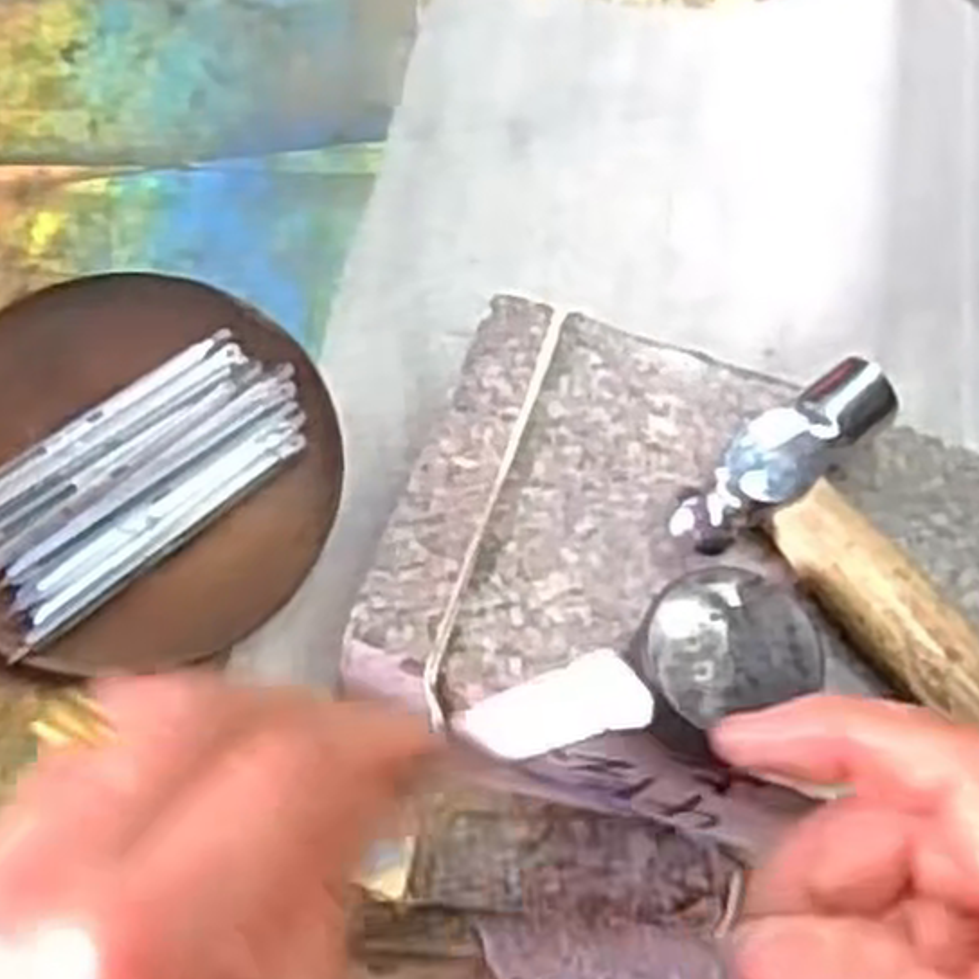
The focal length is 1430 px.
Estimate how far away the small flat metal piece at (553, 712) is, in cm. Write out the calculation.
Endpoints: (455, 734), (644, 683)
Physical size ≈ 3.4 cm
Size in pixels = sqrt((644 - 455)^2 + (734 - 683)^2) = 196 px
Depth = focal length * physical size / size in pixels = 1430 * 3.4 / 196 = 24.8 cm
